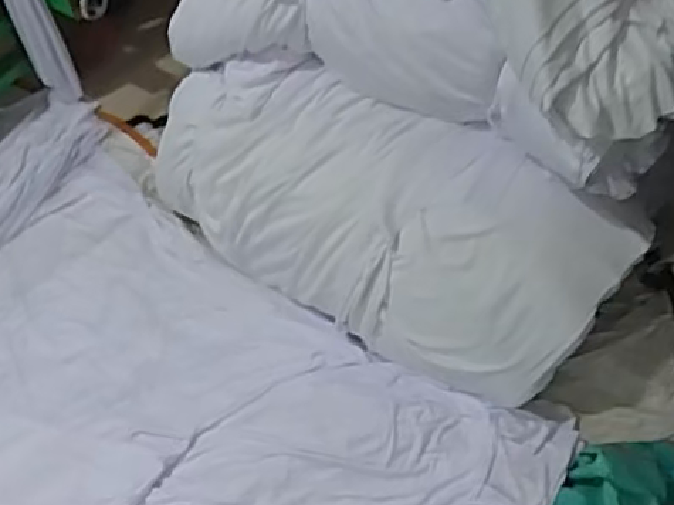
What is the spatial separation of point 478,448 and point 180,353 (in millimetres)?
538

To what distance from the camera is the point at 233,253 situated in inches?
56.52

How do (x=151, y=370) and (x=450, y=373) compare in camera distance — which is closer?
(x=450, y=373)

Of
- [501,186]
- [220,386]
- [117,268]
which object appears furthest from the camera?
[117,268]

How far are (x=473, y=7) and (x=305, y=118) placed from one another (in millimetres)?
324

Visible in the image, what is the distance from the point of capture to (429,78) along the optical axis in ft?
4.12

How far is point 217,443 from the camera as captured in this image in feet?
4.39

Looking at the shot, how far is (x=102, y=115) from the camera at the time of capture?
1.76 metres

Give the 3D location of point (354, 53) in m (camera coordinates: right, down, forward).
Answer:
(0.027, -0.312, 1.291)

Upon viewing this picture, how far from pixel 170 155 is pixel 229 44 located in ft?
0.81

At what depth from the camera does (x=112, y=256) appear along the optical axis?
1581mm

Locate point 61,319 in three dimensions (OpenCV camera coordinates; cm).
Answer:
(-50.3, 12.3, 151.6)

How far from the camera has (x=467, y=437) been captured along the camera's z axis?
4.241 ft

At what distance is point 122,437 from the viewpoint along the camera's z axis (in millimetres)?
1367

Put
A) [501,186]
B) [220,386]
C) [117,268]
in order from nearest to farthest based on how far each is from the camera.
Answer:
[501,186], [220,386], [117,268]

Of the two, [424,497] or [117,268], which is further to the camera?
[117,268]

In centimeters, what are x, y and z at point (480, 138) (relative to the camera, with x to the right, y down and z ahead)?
(22.0, -17.6, 126.5)

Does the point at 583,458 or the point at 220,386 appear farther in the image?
the point at 220,386

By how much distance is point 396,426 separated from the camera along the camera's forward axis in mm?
1311

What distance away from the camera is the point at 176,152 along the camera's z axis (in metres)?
1.45

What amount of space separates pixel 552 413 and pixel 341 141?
554 mm

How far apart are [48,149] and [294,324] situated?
2.252 ft

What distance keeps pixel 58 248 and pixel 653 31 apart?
112.5 centimetres
